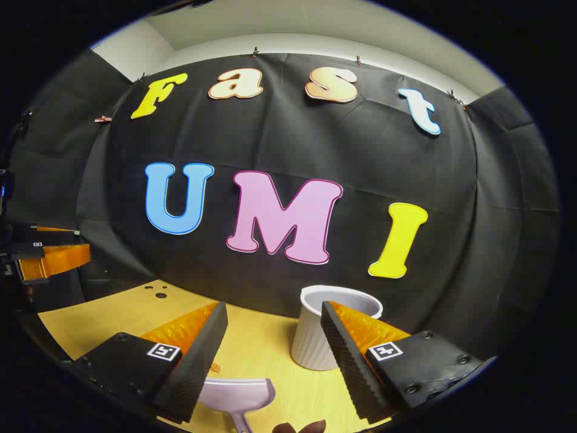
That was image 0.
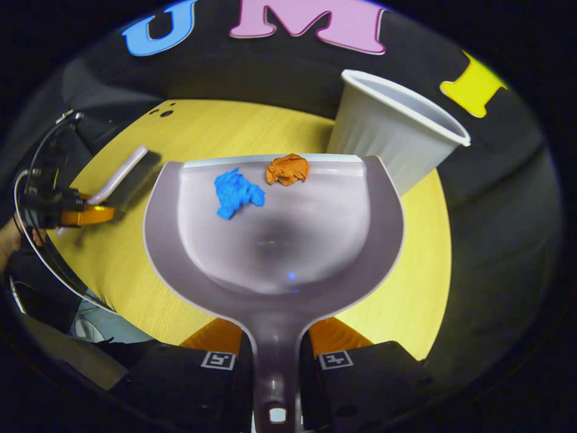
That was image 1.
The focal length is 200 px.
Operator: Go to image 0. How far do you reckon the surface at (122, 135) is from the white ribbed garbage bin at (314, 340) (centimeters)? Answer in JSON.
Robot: {"answer_cm": 137.8}
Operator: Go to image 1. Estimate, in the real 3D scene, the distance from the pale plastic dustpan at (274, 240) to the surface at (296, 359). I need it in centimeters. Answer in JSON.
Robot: {"answer_cm": 10.8}
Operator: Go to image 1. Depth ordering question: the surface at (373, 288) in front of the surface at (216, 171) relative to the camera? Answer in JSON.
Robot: {"answer": true}
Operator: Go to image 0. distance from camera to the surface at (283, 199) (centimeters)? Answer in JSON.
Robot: {"answer_cm": 66.0}
